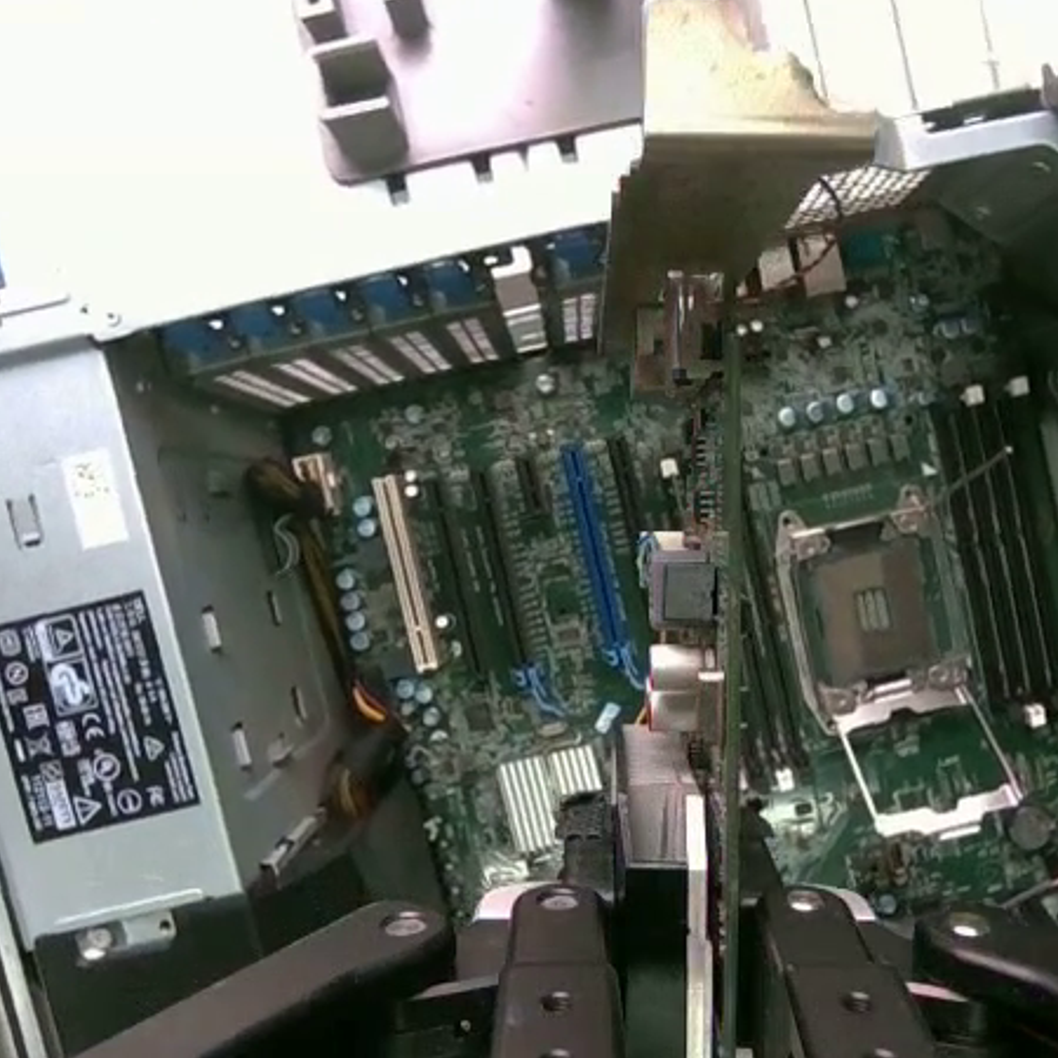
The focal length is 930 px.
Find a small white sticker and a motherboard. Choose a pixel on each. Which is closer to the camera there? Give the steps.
Small white sticker: pixel (85, 473), depth ≈ 26.1 cm
Motherboard: pixel (911, 668), depth ≈ 41.3 cm
Depths: 26.1 < 41.3
Closer to the camera: small white sticker
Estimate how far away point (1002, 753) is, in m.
0.418
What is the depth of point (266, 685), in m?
0.327
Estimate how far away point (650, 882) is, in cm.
11.8
